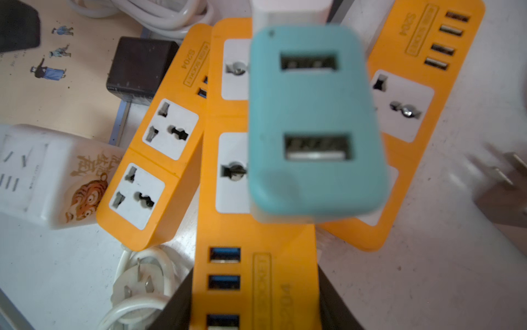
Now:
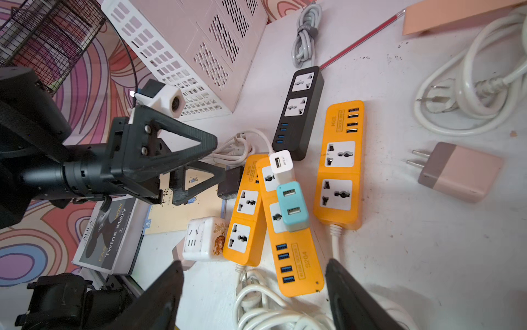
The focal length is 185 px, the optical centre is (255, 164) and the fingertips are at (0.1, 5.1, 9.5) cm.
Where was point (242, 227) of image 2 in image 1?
[148, 177]
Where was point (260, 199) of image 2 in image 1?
[201, 129]
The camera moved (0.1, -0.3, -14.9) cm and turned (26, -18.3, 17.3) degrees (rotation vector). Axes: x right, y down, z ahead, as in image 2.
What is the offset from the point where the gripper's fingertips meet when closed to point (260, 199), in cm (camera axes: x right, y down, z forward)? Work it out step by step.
Match in image 1: (201, 129)
Lens distortion: small, but non-square pixels can throw off triangulation
Depth ≈ 27.9 cm
Right of the camera ≈ 0.7 cm
Down from the camera ≈ 4.8 cm
From the fingertips = (right, down, depth) − fingertips = (0.7, 4.8, 27.9) − (0.1, 5.1, 9.5) = (0.6, -0.3, 18.4) cm
Between the fingers? no
